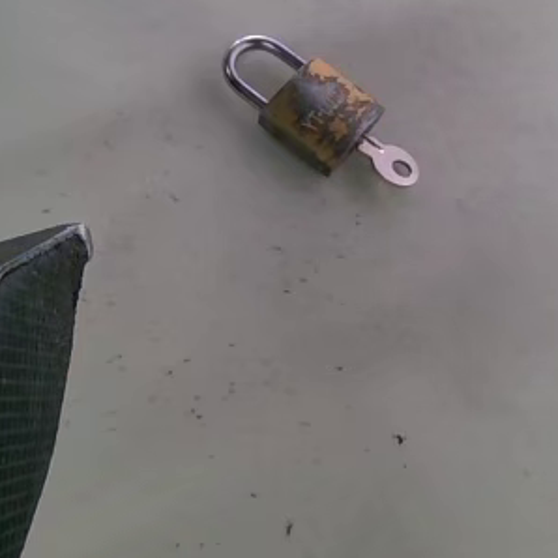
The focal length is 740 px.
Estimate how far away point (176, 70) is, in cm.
19.7
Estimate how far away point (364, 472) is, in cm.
15.5
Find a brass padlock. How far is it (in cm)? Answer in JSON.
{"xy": [319, 113], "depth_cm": 18.9}
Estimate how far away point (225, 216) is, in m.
0.182
